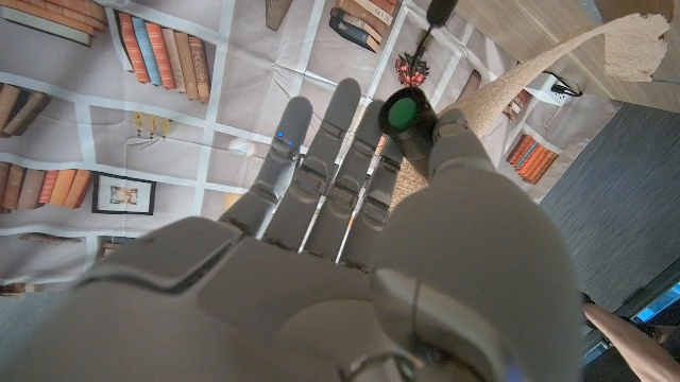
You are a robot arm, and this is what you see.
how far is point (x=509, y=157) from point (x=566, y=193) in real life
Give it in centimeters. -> Roughly 123.8 centimeters.
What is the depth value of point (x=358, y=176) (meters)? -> Roughly 0.134 meters.
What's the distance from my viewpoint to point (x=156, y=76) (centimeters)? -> Roughly 44.2 centimeters.
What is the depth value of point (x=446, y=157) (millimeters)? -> Roughly 96 millimeters.
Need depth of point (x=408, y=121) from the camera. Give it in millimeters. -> Roughly 120 millimeters.
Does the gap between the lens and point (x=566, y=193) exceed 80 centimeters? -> Yes.
